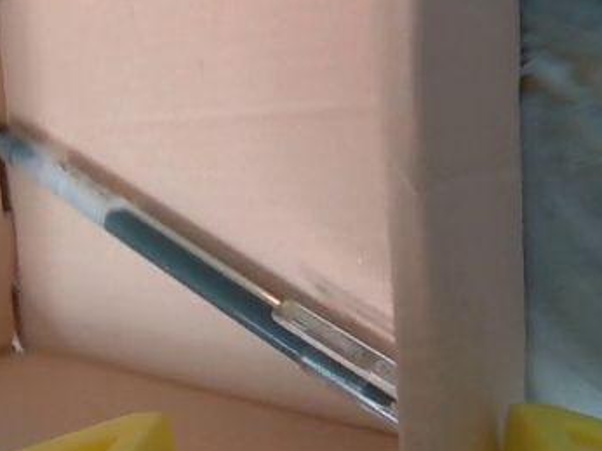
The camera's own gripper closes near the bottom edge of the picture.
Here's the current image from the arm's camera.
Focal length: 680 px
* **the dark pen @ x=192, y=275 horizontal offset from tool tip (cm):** left: 3
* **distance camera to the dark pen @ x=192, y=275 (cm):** 15
